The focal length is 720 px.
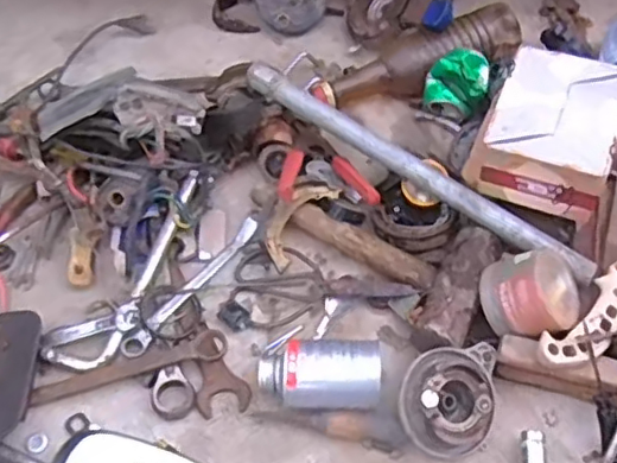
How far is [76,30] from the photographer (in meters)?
1.00

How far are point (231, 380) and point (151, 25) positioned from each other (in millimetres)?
524

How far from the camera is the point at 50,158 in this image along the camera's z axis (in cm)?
84.0

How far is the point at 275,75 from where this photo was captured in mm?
832

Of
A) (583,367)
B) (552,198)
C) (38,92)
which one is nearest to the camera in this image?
(583,367)

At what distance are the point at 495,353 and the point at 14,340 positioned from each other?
46.7 centimetres

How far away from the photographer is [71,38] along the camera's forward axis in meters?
0.99

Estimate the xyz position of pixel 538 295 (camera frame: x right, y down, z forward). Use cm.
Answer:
(21.4, 5.9, 66.3)

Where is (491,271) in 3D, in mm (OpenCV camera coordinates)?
(180, 39, 698)

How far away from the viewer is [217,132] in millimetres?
851

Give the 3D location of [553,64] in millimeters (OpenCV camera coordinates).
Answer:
(271, -184, 783)

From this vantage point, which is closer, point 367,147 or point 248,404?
point 248,404

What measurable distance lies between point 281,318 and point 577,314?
0.987 ft

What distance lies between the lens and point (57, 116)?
790 mm

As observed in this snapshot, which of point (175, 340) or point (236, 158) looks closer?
point (175, 340)

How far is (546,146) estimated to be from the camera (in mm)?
706

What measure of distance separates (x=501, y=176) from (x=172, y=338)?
1.225 ft

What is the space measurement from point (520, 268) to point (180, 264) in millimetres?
358

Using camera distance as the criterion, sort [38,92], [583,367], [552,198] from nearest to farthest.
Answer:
[583,367] < [552,198] < [38,92]

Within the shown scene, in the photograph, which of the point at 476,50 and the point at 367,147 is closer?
the point at 367,147

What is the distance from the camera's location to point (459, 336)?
2.285ft

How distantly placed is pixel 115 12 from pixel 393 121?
41.0cm

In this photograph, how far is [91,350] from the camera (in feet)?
2.38
